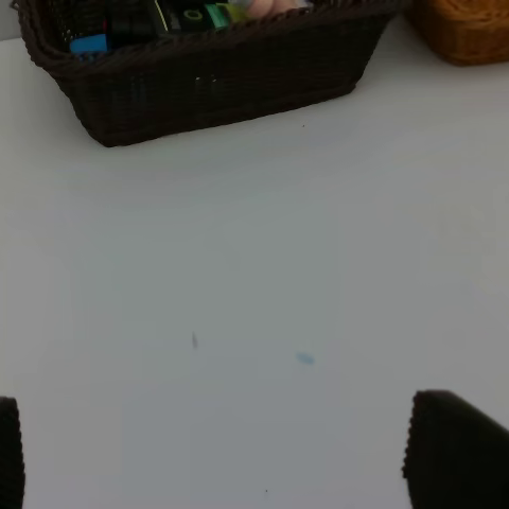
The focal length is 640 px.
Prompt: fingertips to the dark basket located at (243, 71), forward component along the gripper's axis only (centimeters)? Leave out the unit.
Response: 39.3

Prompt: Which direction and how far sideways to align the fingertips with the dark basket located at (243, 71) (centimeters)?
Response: right by 3.4

